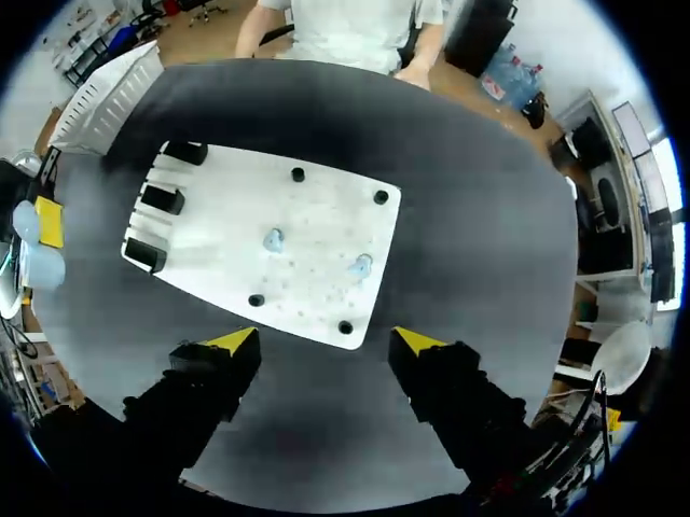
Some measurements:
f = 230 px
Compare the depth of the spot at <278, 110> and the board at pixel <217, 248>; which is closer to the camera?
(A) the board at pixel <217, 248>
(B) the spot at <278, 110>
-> A
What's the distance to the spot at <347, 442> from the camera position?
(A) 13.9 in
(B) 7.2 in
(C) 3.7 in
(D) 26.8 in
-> B
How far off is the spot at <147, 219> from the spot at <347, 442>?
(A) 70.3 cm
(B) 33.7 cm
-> B
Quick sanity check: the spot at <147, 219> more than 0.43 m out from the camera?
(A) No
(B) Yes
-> A
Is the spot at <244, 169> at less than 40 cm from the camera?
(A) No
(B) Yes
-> B
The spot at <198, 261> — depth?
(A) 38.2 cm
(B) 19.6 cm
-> B
